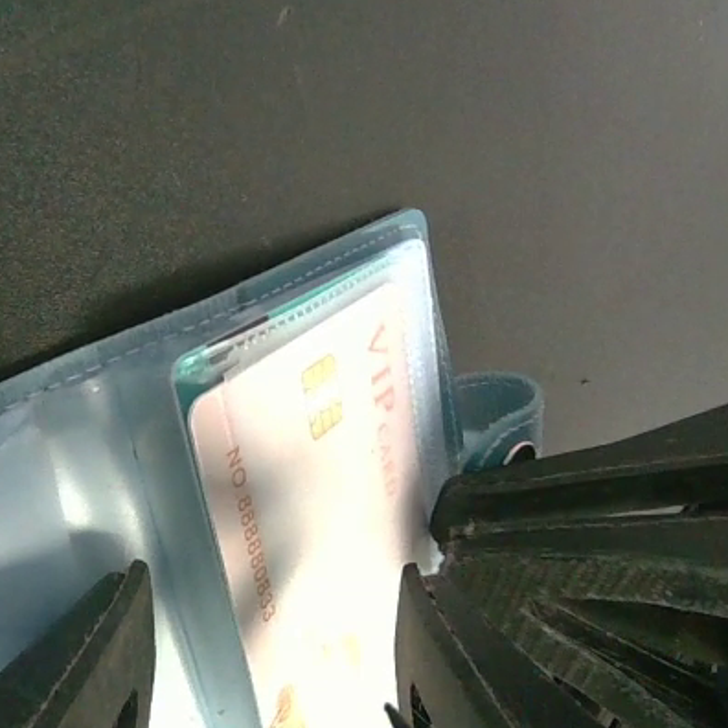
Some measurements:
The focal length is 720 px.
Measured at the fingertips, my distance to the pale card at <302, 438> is 1 inch.
